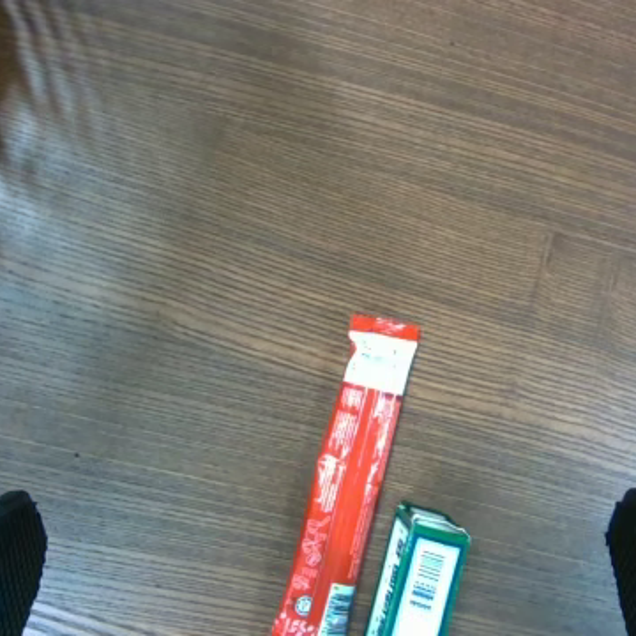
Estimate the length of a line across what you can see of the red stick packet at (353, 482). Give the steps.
True size ≈ 2.8 cm
Edges: (316, 473), (378, 489)
Size in pixels = √((378 − 316)² + (489 − 473)²) = 64 px
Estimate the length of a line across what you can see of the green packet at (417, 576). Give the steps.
True size ≈ 3.2 cm
Edges: (382, 567), (458, 587)
Size in pixels = √((458 − 382)² + (587 − 567)²) = 79 px
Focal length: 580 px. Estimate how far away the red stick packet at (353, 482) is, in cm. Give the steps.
Distance from the camera = focal length × true size ÷ size in pixels = 580 × 2.8 ÷ 64 = 25.4 cm
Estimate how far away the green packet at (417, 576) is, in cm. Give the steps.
Distance from the camera = focal length × true size ÷ size in pixels = 580 × 3.2 ÷ 79 = 23.5 cm
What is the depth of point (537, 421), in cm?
26.9
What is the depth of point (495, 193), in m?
0.276
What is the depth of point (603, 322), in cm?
27.8
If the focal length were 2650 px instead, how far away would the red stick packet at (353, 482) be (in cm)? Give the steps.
Distance from the camera = focal length × true size ÷ size in pixels = 2650 × 2.8 ÷ 64 = 115.9 cm
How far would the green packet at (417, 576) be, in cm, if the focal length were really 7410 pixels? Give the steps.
Distance from the camera = focal length × true size ÷ size in pixels = 7410 × 3.2 ÷ 79 = 300.2 cm
